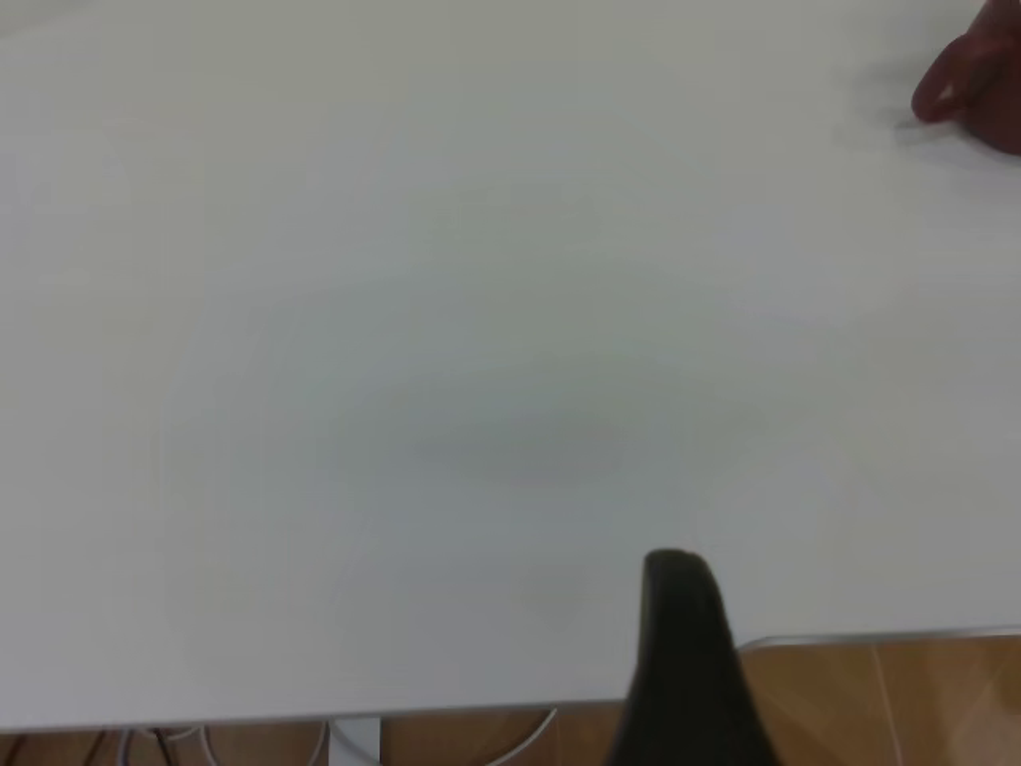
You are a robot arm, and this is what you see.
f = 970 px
how long is the handle located at (x=951, y=83) actually, not in the image
Use centimetres. Round it. Answer in JSON.
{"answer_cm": 5}
